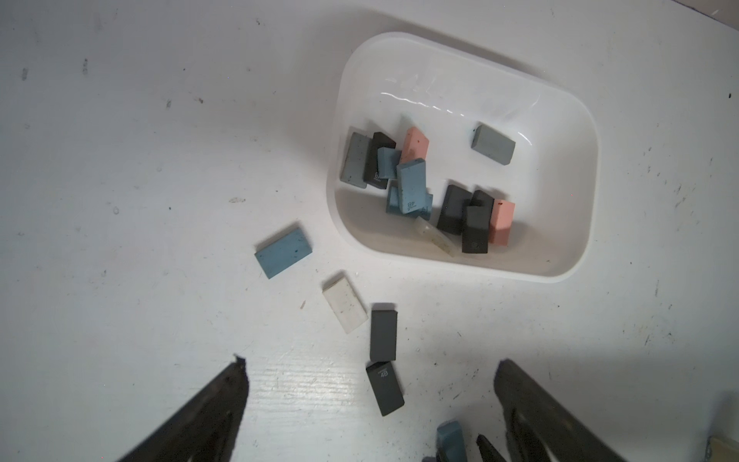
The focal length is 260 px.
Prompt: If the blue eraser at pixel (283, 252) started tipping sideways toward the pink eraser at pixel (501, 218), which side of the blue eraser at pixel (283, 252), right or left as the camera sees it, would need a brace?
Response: right

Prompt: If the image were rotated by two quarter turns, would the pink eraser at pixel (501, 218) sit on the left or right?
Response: left

